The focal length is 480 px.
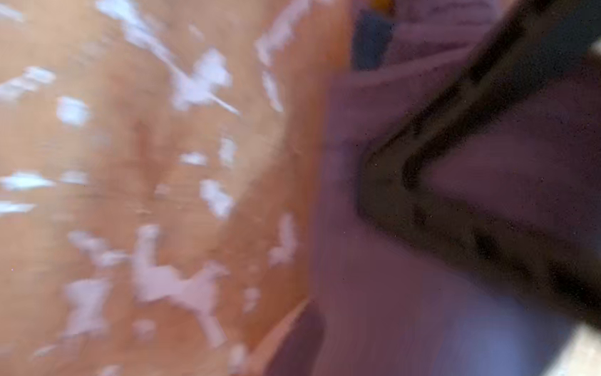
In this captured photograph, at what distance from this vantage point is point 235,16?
0.419 feet

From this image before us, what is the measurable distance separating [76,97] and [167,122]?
2.5 centimetres

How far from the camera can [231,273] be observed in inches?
5.25

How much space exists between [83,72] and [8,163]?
30mm

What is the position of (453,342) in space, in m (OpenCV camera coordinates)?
(0.026, 0.025, 0.085)

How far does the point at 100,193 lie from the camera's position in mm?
125

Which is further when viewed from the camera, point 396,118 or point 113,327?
point 113,327

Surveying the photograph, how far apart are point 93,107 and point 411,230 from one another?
8.6cm

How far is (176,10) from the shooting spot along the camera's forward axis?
125mm

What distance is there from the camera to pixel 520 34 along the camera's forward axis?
80 millimetres

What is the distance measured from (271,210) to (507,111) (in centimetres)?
6.6

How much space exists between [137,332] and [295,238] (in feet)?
0.168

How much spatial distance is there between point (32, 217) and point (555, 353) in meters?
0.123

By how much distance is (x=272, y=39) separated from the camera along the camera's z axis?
0.130 metres

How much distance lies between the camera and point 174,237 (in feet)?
0.426

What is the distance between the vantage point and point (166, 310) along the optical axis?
0.131 metres

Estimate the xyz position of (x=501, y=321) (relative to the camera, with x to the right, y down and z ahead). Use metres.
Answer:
(0.034, 0.021, 0.086)

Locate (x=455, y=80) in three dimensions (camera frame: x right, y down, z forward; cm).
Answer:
(2.6, -1.7, 8.7)

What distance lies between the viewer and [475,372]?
0.085 m

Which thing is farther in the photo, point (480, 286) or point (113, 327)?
point (113, 327)
